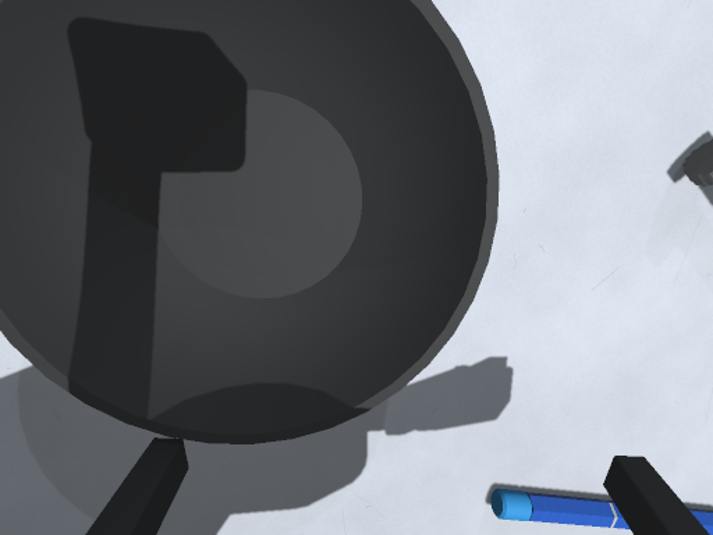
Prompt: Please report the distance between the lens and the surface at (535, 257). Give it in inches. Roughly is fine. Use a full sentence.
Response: The estimated depth of the surface at (535, 257) from the camera is 5 inches.

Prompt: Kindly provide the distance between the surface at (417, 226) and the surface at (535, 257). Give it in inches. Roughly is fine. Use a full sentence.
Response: As the crow flies, the surface at (417, 226) to the surface at (535, 257) is 2 inches.

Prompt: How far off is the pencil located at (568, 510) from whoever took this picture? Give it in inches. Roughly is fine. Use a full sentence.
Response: The pencil located at (568, 510) has a depth from the camera of 6 inches.

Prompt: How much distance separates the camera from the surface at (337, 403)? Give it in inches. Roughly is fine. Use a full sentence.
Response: Along the camera's viewing axis, the surface at (337, 403) is 4 inches out.

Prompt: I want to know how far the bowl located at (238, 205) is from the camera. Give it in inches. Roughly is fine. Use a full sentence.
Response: The distance between the lens and the bowl located at (238, 205) is 5 inches.

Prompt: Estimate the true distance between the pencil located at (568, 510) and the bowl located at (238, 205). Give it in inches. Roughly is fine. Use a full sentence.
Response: A string stretched from the pencil located at (568, 510) to the bowl located at (238, 205) would measure 7 inches.

